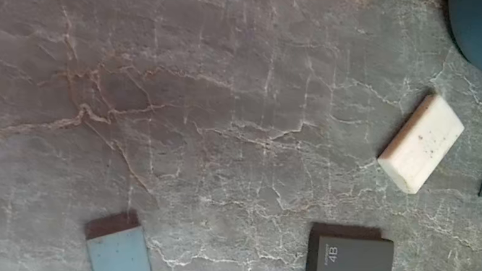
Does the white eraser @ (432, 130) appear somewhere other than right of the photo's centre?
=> no
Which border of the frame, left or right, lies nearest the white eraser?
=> right
